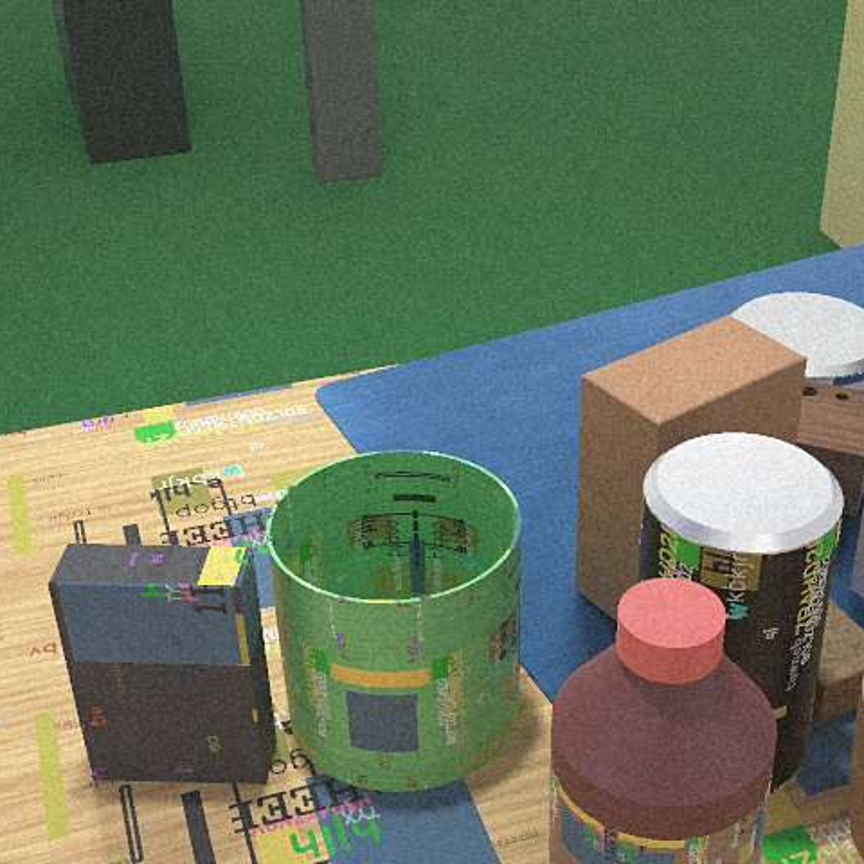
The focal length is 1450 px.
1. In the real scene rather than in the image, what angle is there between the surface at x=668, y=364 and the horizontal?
approximately 0 deg
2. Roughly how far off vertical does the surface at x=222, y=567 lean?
approximately 90 deg
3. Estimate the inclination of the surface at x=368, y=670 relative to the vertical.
approximately 0 deg
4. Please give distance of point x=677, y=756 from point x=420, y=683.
approximately 12.8 cm
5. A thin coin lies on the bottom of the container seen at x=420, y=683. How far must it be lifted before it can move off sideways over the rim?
approximately 8.5 cm
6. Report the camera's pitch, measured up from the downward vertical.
approximately 57 deg
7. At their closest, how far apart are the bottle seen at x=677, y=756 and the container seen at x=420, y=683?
approximately 5.8 cm
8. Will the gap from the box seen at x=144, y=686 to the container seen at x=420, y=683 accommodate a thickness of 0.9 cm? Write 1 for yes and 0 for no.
0
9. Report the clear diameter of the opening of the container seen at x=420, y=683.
approximately 8.7 cm
